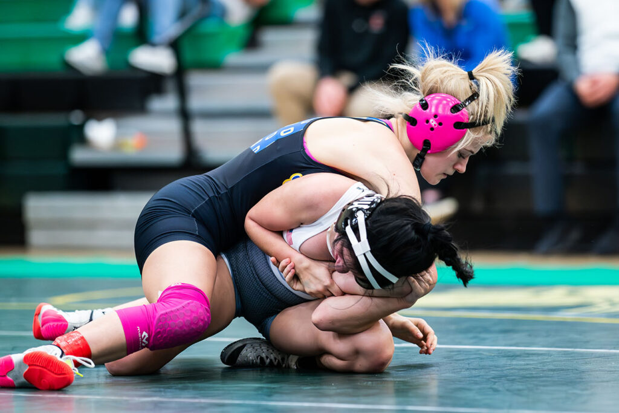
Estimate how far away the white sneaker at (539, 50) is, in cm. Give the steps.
Edge pixels: (516, 50), (556, 50)
Actual size parallel to the image plane ≈ 27.1 cm
Apparent size = 556 - 516 = 40 px
Focal length ≈ 1900 px
Depth = focal length * actual size / apparent size = 1900 * 27.1 / 40 = 1287.2 cm
